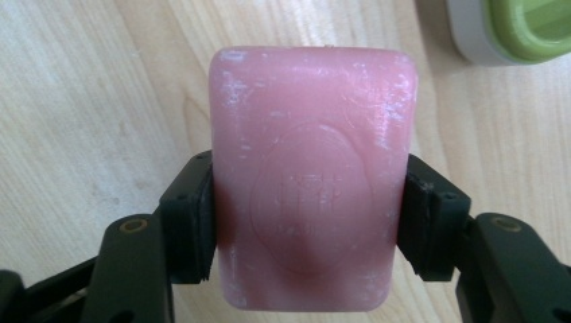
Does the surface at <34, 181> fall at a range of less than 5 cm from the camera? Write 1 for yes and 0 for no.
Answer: 0
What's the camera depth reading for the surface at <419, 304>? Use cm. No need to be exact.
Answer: 17 cm
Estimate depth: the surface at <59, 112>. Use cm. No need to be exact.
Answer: 13 cm
